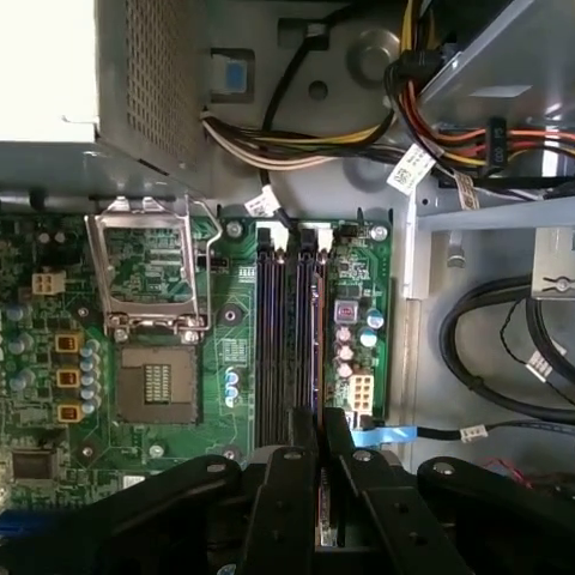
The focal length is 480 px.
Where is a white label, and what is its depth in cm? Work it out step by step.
Location: (416, 164)
Opposite edges: (397, 189), (426, 151)
Size in pixels = sqrt((426 - 397)^2 + (189 - 151)^2) = 48 px
True size ≈ 2.0 cm
Depth = focal length * true size / size in pixels = 480 * 2.0 / 48 = 20.0 cm
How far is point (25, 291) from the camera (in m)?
0.235
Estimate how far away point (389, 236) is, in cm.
23.8
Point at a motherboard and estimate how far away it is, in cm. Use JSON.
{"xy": [88, 352], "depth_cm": 23.5}
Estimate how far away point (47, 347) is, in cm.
24.3
